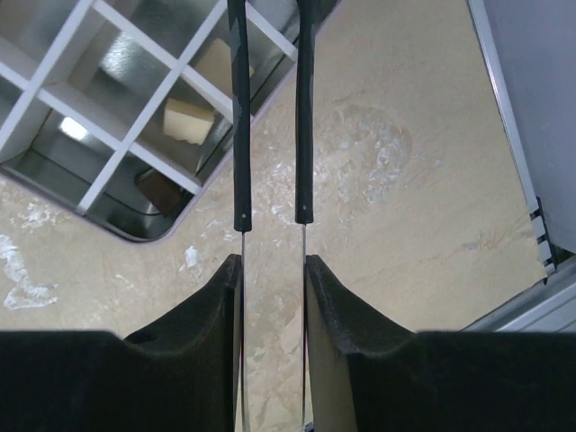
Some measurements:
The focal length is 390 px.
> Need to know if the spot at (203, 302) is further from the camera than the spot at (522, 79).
No
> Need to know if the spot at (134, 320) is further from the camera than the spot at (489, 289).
No
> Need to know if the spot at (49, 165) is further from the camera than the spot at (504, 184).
No
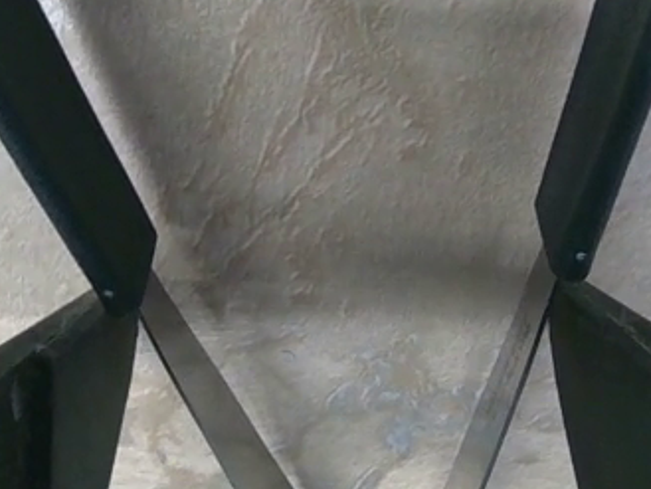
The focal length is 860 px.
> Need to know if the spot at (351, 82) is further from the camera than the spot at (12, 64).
Yes
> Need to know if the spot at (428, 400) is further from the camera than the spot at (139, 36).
Yes
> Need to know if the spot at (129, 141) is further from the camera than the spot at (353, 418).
No
